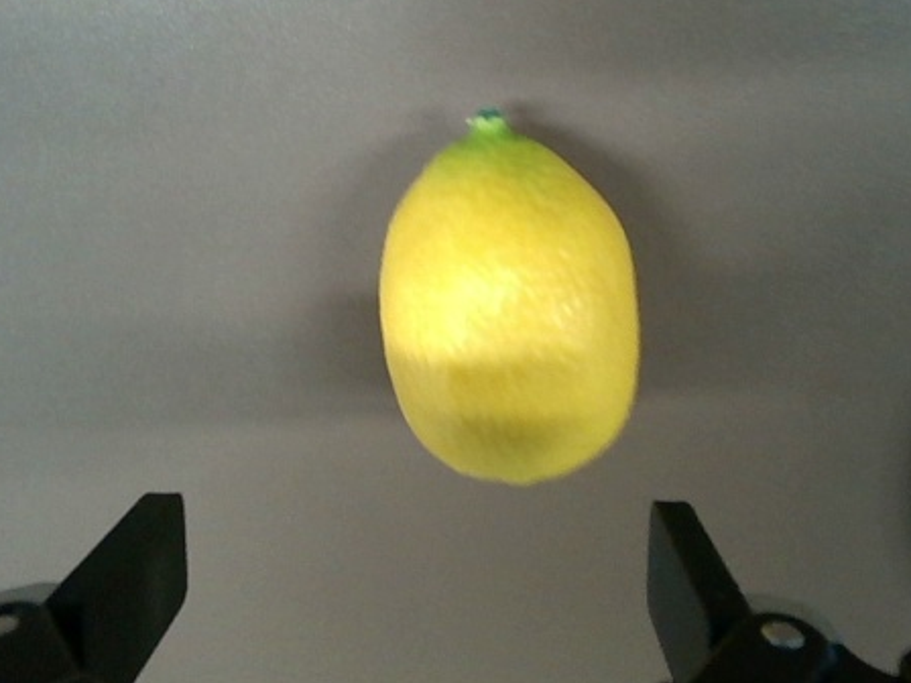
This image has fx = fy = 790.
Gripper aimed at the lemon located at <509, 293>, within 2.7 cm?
no
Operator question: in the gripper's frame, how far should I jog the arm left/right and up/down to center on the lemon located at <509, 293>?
right 0.8 in / up 2.0 in
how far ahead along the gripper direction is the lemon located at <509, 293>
~0.4 in
